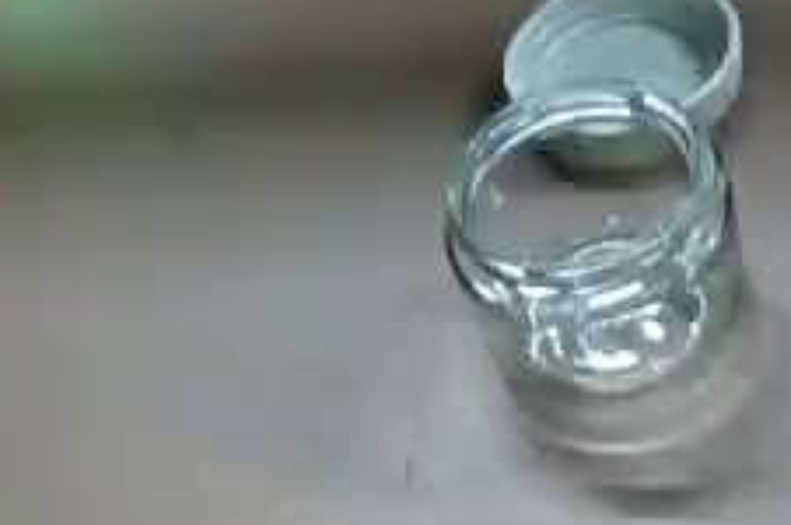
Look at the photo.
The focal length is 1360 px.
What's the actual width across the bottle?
3.1 in
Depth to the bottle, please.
15.5 in
